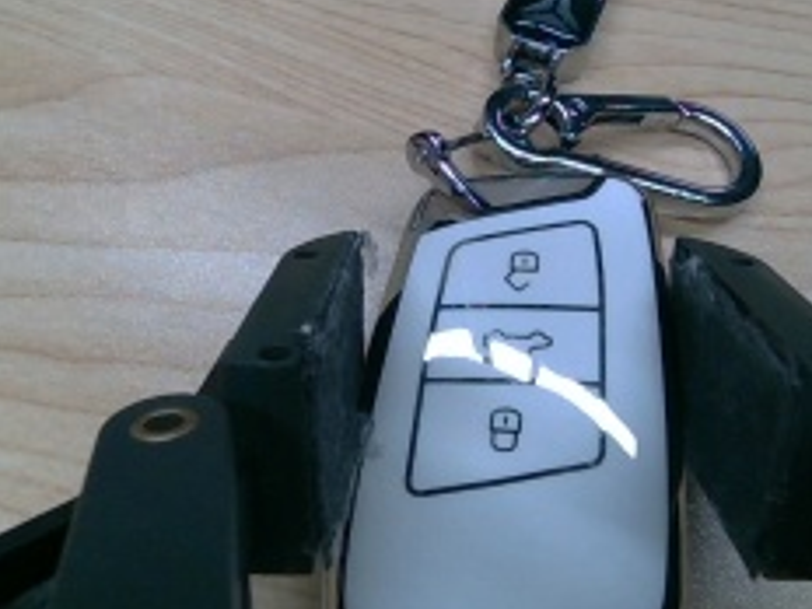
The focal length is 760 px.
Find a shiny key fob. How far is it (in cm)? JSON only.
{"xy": [502, 568], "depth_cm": 7.5}
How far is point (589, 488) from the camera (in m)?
0.078
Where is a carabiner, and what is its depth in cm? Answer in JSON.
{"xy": [575, 113], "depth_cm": 11.6}
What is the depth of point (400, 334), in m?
0.089
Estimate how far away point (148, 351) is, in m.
0.112
